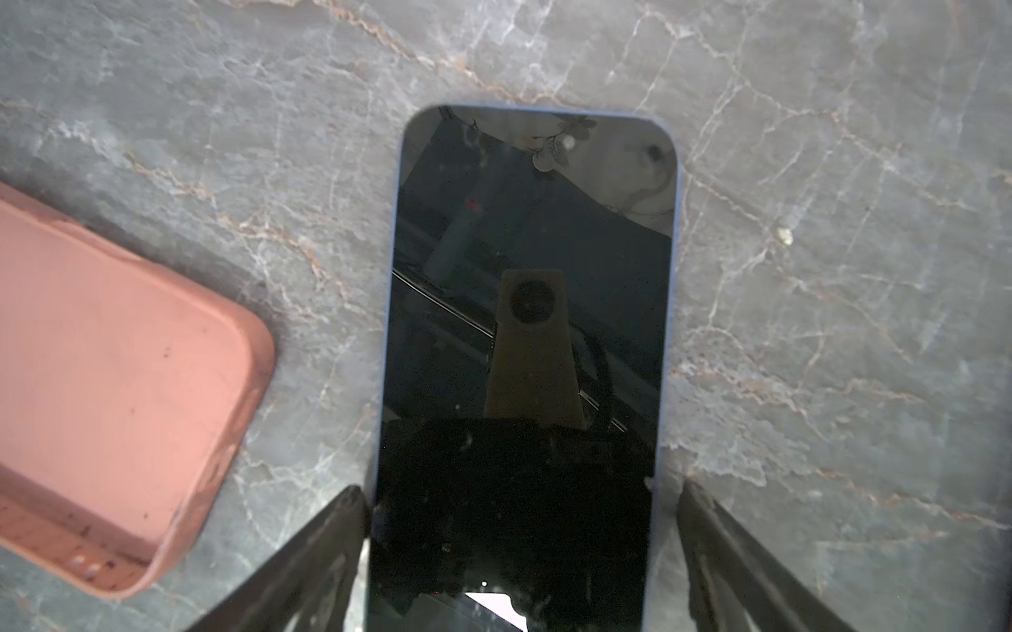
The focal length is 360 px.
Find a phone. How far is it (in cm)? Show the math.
Location: (535, 227)
Edges: (385, 364), (660, 387)
Size in the image = sqrt((660 - 385)^2 + (387 - 364)^2) = 276 px
Real size ≈ 7.4 cm
Distance from the camera = focal length * real size / size in the image = 360 * 7.4 / 276 = 9.7 cm
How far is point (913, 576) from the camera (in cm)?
9.8
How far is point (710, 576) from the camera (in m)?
0.081
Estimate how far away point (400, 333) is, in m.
0.096
